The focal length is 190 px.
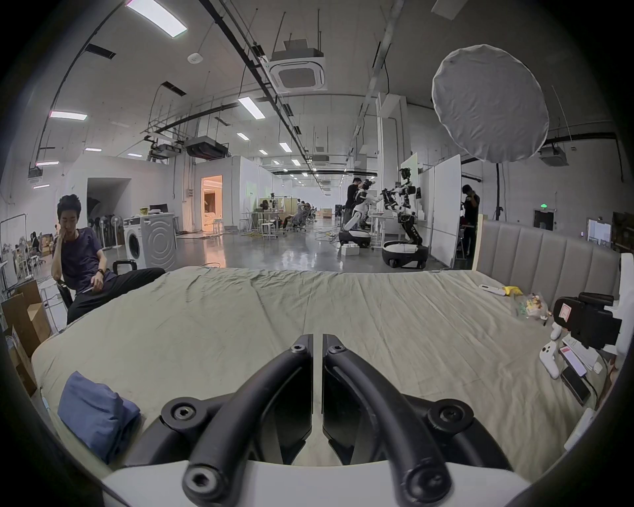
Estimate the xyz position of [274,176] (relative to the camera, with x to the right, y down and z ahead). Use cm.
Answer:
(-171.6, -317.5, 707.9)

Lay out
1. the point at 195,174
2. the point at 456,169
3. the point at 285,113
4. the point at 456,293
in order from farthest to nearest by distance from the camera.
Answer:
1. the point at 195,174
2. the point at 285,113
3. the point at 456,169
4. the point at 456,293

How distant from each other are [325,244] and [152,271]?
3.95m

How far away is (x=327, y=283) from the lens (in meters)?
0.86

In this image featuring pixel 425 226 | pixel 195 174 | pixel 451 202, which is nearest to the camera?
pixel 451 202

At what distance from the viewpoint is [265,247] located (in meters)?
4.26

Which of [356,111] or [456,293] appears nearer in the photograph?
[456,293]

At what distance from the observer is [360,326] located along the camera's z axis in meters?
0.53

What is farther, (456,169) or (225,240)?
(225,240)

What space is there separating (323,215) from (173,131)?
681.5 centimetres

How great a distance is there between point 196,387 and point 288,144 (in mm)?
8130

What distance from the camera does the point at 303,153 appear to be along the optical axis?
23.264ft

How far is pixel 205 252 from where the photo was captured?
3.80 m

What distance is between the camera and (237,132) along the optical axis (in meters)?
6.07

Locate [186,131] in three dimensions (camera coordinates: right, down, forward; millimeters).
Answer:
(-4854, -4566, 4868)

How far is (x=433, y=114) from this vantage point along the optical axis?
499.3cm

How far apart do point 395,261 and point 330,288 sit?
2126 mm

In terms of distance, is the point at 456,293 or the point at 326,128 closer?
the point at 456,293

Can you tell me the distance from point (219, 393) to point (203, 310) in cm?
37.2

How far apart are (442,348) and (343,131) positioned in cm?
821.1

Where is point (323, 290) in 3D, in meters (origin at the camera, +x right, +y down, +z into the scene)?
(0.024, 0.153, 0.778)

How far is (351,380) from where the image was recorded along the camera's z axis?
67mm

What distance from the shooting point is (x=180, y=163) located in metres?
5.43
